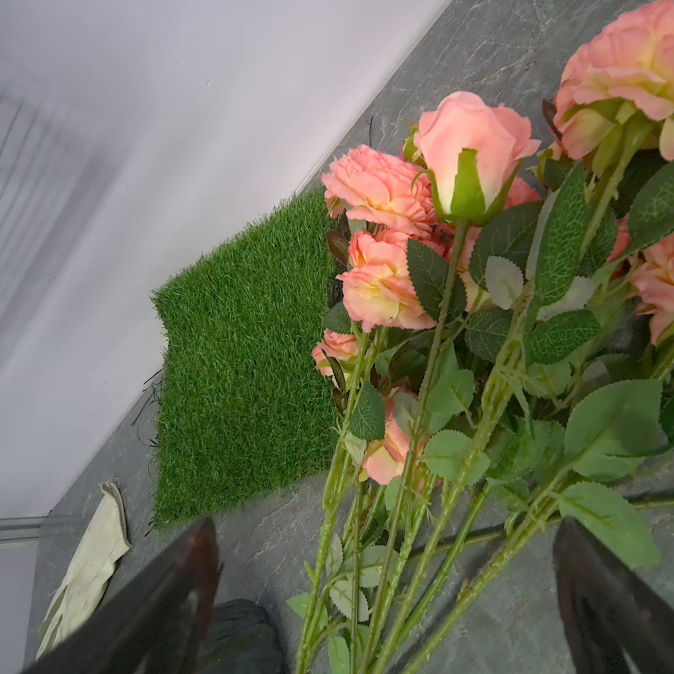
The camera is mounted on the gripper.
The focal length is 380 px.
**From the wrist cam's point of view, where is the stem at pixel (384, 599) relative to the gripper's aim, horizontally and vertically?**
Right by 0.2 centimetres and down by 15.9 centimetres

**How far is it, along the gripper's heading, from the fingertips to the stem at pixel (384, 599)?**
Approximately 7.9 centimetres

